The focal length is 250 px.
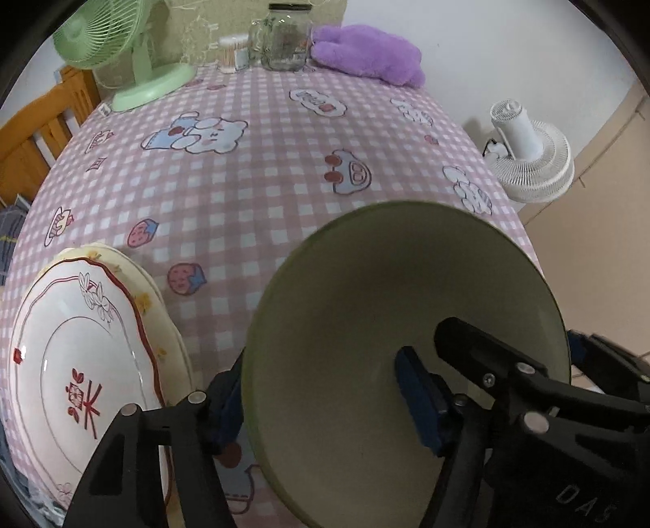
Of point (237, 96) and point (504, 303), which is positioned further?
point (237, 96)

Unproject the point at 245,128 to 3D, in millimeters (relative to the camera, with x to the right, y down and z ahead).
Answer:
(-93, -175, 232)

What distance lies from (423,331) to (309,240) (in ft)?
0.225

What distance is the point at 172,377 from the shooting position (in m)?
0.096

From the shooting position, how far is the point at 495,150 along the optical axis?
468mm

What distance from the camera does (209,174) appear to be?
0.651ft

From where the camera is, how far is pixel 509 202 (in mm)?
275

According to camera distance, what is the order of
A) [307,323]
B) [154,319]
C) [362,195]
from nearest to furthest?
[307,323]
[154,319]
[362,195]

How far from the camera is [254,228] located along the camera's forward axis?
0.185 metres

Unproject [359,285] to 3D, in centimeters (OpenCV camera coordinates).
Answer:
(1.2, 0.1, 9.6)

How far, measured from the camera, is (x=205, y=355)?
0.144m

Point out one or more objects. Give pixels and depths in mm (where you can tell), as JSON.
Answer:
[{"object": "glass jar", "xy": [286, 36]}, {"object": "purple plush", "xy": [365, 53]}, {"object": "pink checked tablecloth", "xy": [243, 182], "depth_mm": 201}, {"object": "white fan", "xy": [528, 162]}, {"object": "cotton-swab tub", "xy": [231, 53]}, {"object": "cream flowered plate", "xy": [150, 300], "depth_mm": 109}]

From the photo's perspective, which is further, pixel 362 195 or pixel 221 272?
pixel 362 195

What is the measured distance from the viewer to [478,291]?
10.3 centimetres

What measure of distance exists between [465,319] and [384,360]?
0.152ft

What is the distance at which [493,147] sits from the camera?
0.465 metres

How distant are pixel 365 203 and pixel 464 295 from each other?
136mm

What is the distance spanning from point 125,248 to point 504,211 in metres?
0.426
